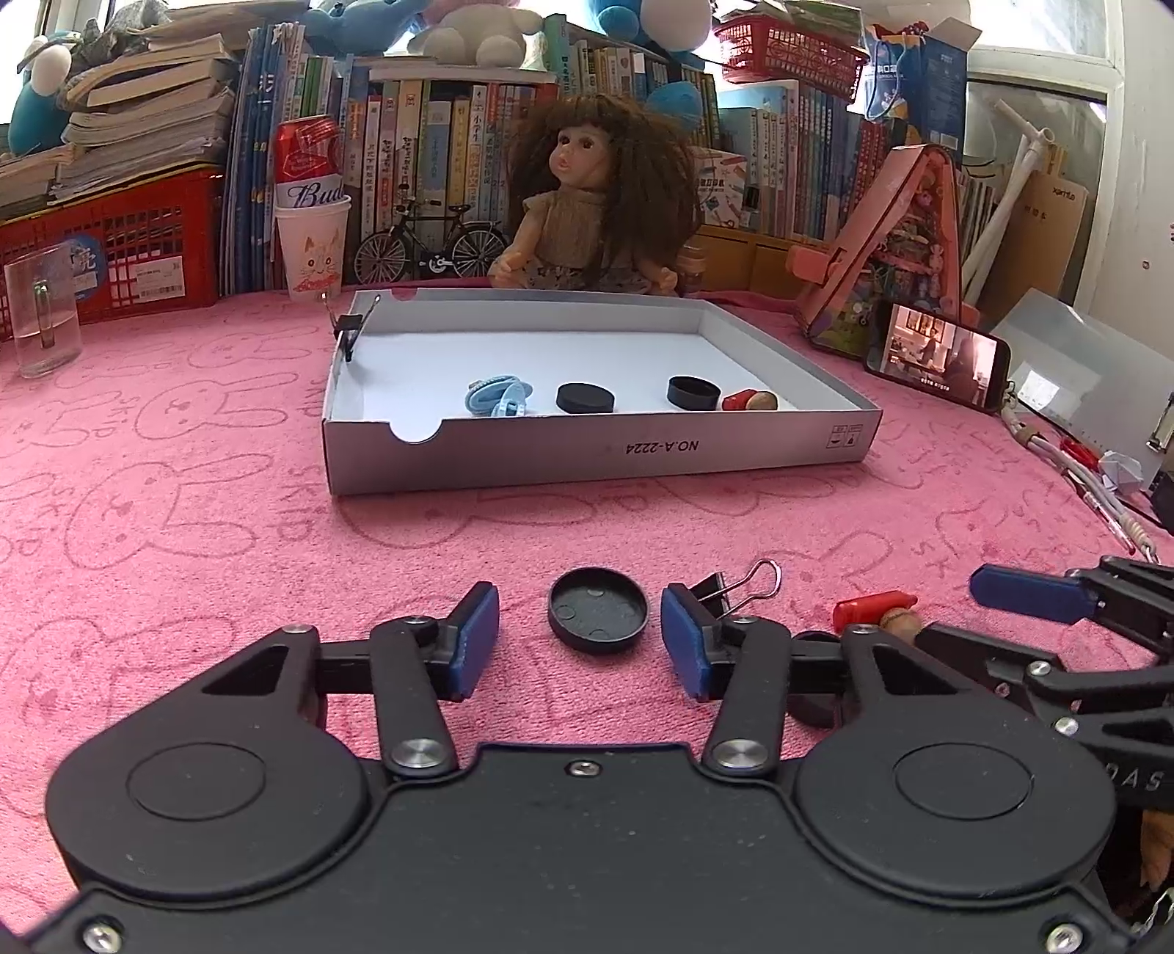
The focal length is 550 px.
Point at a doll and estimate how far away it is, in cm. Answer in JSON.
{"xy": [595, 213], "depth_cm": 49.2}
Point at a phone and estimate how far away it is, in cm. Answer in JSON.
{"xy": [936, 356], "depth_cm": 46.0}
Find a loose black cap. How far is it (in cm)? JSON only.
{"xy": [599, 610], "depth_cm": 17.7}
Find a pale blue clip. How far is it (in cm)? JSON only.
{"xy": [500, 396], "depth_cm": 28.8}
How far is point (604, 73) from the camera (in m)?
0.542
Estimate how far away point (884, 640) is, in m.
0.088
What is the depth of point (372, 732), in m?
0.129
